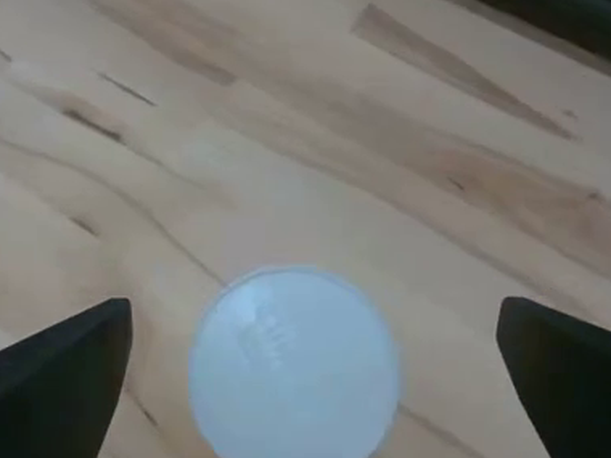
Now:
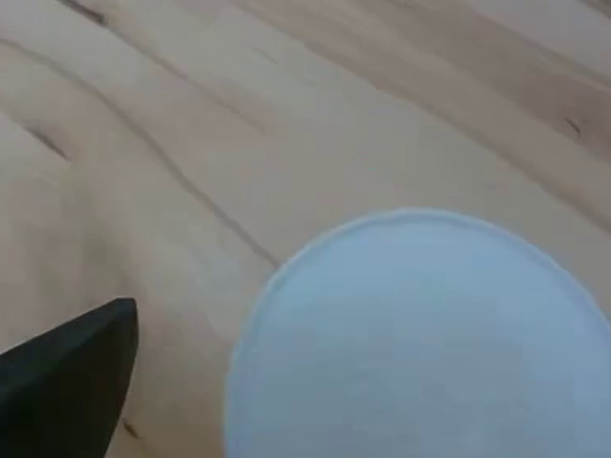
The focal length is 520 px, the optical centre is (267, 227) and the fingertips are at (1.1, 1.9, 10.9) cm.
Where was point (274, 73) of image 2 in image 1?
[237, 164]
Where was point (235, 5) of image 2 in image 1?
[209, 118]
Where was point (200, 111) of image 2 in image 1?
[186, 196]
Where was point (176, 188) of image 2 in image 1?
[171, 250]
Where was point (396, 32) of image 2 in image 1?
[326, 127]
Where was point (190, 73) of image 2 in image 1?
[178, 169]
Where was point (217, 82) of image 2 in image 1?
[198, 175]
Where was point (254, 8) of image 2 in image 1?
[223, 119]
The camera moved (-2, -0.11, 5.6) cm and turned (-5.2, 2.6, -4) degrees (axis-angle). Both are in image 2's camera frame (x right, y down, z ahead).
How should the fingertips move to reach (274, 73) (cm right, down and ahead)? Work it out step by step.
In image 1: (237, 164)
Lens distortion: small
Without the rotation = (237, 164) rotated by (5.2, -2.6, 4) degrees = (219, 112)
Shift in x = 219 - 274 = -55 px
Pixels from centre = 219 - 267 = -48 px
Depth = (focal length * move right - pixels from centre * move ahead) / shift = (520 * (-2) - (-48) * 5.6) / (-55) = (-1040 - (-268.8)) / (-55) = -771.2 / (-55) = 14.0 cm
Right of the camera = (x - centre x) * depth / focal length = (274 - 267) * 14.0 / 520 = 0.2 cm
Down from the camera = (y - centre y) * depth / focal length = (73 - 227) * 14.0 / 520 = -4.1 cm
From the fingertips = (right, down, depth) - fingertips = (0.2, -4.1, 14.0) - (1.1, 1.9, 10.9) = (-0.9, -6.0, 3.1) cm
Would the fingertips close on that exact spot? no
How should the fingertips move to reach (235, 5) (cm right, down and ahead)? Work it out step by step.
In image 1: (209, 118)
Lens distortion: small
Without the rotation = (209, 118) rotated by (5.2, -2.6, 4) degrees = (193, 62)
Shift in y = 62 - 5 = 57 px
Pixels from centre = 62 - 227 = -165 px
Depth = (focal length * move down - pixels from centre * move ahead) / shift = (520 * (-0.11) - (-165) * 5.6) / 57 = (-57.2 - (-924)) / 57 = 866.8 / 57 = 15.2 cm
Right of the camera = (x - centre x) * depth / focal length = (235 - 267) * 15.2 / 520 = -0.9 cm
Down from the camera = (y - centre y) * depth / focal length = (5 - 227) * 15.2 / 520 = -6.5 cm
From the fingertips = (right, down, depth) - fingertips = (-0.9, -6.5, 15.2) - (1.1, 1.9, 10.9) = (-2.0, -8.4, 4.3) cm
Would the fingertips close on that exact spot? no
